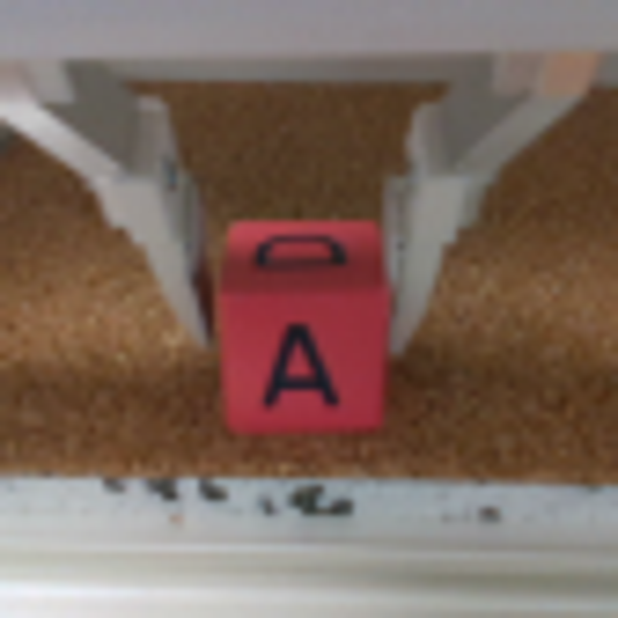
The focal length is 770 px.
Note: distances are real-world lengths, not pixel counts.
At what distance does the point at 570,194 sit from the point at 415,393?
0.142 metres

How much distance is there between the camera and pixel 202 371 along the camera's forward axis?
0.629 feet

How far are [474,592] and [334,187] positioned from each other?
0.178 metres

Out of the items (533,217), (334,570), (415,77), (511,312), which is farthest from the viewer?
(415,77)

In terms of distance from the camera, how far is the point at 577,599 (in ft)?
0.494

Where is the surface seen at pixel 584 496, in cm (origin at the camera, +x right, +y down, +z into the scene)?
(5.7, 4.0, 16.5)

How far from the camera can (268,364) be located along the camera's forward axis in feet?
0.533

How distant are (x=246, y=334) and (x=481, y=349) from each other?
0.233ft

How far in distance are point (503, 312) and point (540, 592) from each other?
3.34 inches

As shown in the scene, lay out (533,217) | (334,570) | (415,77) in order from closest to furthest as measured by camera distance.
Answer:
(334,570) < (533,217) < (415,77)

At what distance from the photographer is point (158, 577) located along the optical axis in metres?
0.154

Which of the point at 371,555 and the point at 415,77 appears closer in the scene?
the point at 371,555

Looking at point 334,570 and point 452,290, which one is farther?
point 452,290

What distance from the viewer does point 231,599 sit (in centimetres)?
15.0

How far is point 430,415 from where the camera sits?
0.177 metres

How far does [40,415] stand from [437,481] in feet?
0.295

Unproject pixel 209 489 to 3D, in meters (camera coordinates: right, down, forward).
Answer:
(-0.023, 0.038, 0.165)

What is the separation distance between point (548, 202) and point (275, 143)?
0.121 m

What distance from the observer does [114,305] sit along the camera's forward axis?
0.219 metres

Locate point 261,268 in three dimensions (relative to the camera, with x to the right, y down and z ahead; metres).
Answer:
(-0.012, -0.009, 0.163)

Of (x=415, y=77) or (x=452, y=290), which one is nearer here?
(x=452, y=290)

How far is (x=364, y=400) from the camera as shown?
16.7 centimetres

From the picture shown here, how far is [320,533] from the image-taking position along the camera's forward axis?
0.164m
